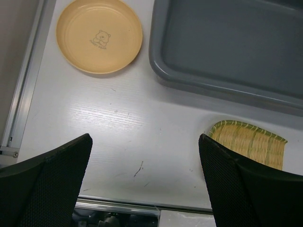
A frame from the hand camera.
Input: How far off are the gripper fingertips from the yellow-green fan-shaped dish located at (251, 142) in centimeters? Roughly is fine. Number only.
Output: 40
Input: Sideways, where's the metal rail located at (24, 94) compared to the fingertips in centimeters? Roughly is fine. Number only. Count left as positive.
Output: 29
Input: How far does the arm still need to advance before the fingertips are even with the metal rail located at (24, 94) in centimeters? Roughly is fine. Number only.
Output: 22
